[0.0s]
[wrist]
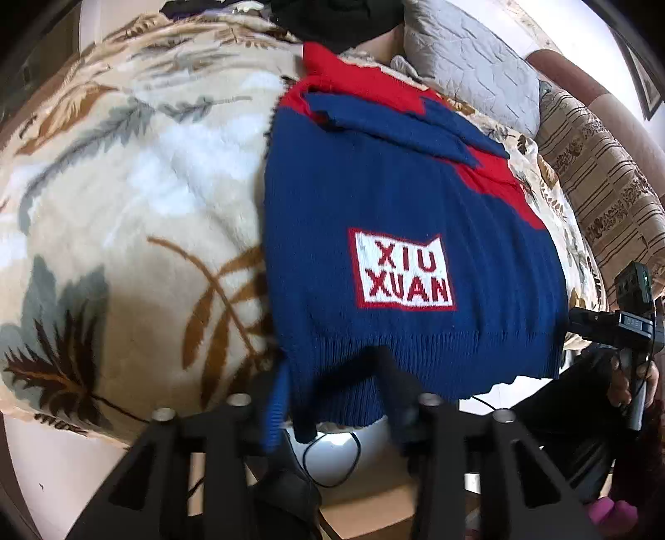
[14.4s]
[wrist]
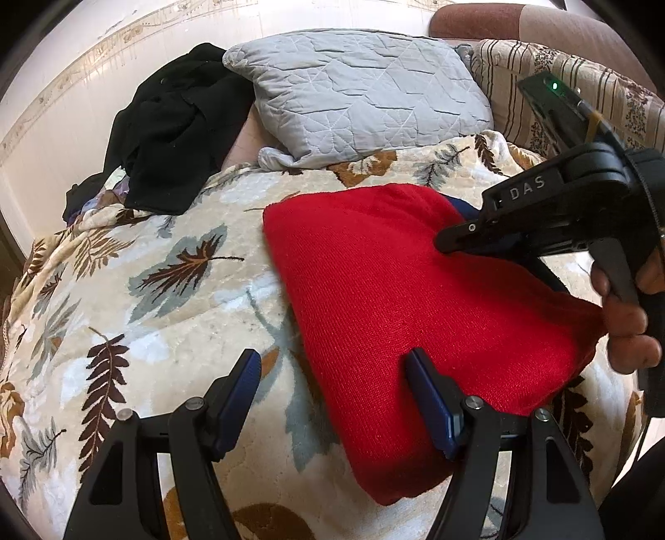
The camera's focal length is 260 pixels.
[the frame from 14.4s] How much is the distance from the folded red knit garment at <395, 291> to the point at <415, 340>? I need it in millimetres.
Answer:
Roughly 33mm.
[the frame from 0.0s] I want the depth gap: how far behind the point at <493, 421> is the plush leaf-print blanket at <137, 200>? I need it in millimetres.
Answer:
Roughly 47mm.
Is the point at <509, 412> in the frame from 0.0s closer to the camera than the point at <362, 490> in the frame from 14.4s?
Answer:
Yes.
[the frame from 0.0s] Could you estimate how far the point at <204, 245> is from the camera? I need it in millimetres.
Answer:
Roughly 113mm.
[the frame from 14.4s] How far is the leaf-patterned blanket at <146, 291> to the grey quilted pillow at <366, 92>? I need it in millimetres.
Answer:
Roughly 463mm.
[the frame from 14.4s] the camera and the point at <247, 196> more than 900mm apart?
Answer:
No.
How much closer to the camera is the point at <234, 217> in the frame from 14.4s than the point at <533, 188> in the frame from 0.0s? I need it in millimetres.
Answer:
86mm.
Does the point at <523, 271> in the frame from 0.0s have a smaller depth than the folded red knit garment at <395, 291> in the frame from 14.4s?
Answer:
No.
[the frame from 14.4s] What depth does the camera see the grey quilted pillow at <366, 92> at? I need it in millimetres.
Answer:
Roughly 356mm.
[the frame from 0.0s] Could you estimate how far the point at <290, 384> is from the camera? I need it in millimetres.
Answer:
Roughly 105mm.
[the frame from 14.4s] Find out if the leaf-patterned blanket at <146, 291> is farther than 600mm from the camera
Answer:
No.
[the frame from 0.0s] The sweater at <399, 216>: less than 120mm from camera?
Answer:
No.
